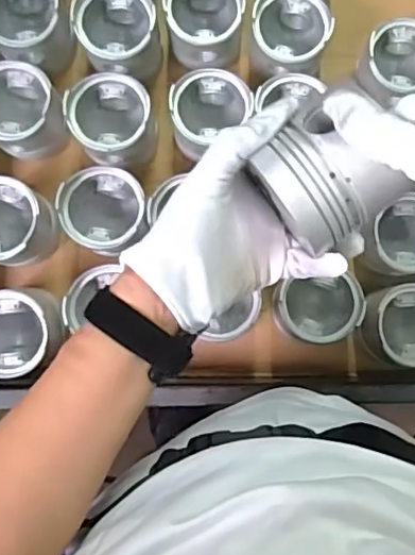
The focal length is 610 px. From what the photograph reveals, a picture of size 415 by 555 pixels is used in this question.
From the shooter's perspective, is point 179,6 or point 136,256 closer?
point 136,256

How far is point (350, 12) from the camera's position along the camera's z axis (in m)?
0.704

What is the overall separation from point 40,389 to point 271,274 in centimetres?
16.3

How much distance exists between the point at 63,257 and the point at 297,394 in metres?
0.344

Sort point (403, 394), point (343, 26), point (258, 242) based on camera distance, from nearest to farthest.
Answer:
point (258, 242) → point (403, 394) → point (343, 26)

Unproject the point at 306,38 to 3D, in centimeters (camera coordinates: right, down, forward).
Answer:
(11.3, -27.4, 67.3)

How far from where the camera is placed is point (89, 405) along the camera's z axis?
1.142ft

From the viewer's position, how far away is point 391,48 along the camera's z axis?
658 millimetres

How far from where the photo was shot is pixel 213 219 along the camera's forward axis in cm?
36.2

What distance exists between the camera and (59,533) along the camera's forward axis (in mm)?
347

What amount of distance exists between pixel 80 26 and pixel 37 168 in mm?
166

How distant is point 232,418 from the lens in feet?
1.453

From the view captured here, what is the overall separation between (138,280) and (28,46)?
15.88 inches

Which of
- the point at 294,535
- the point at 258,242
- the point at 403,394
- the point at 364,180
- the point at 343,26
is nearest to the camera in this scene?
the point at 294,535

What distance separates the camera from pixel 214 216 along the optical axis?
14.25 inches

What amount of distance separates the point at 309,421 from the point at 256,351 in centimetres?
26.3

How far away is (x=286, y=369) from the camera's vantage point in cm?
68.3

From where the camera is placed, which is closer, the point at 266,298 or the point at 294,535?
the point at 294,535

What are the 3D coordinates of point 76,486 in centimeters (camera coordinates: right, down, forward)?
(-7.0, 11.3, 34.7)

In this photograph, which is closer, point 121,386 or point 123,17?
point 121,386

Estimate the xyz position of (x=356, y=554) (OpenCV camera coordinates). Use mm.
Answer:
(75, 139, 308)

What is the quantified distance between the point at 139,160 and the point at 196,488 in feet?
1.378

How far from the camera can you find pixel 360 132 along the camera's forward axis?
1.107 feet
